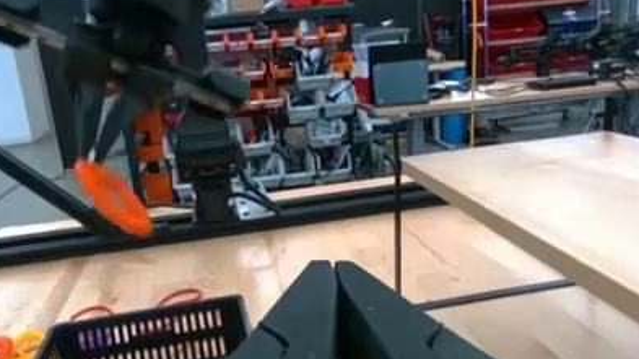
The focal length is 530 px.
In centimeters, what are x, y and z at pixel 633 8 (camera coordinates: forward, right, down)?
(476.1, 269.8, -147.4)

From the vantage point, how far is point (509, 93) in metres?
2.406

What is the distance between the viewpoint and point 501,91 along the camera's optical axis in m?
2.448

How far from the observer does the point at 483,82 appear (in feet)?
8.813

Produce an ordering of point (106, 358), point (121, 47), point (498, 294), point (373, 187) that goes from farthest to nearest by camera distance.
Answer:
point (373, 187), point (498, 294), point (106, 358), point (121, 47)

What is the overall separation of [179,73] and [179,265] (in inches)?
13.43

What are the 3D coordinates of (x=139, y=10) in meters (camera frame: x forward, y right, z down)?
(0.326, -0.115, -0.107)

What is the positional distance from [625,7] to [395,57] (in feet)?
11.624

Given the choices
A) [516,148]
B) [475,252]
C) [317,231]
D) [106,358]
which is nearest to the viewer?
[106,358]

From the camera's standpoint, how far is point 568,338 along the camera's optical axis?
0.439 metres

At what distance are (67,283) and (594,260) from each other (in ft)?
1.872

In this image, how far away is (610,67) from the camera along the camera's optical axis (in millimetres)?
2586

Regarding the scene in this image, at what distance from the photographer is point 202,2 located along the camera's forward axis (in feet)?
1.077

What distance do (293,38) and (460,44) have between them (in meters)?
2.441

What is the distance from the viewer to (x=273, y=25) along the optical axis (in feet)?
7.352

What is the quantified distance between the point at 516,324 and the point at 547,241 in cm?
23.1

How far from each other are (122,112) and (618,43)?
2.952m

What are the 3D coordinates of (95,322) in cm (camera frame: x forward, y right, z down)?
(40.7, -18.1, 11.5)

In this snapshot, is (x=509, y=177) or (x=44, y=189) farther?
(x=44, y=189)

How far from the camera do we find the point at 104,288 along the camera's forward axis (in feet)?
1.930

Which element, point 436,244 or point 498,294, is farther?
point 436,244

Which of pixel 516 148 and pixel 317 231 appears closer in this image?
pixel 516 148

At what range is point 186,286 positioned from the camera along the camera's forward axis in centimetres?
57.9
